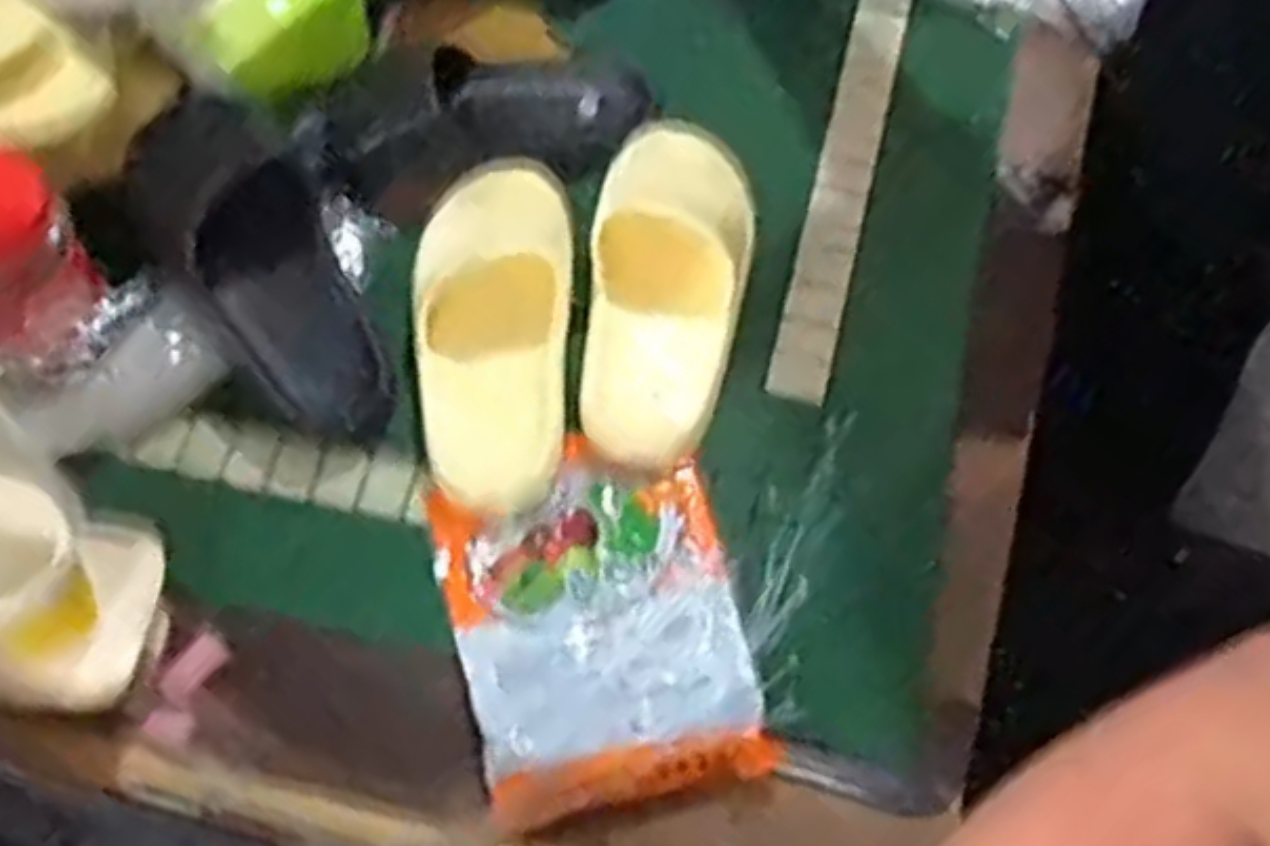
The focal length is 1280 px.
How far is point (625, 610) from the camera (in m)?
0.77
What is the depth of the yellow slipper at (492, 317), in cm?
85.3
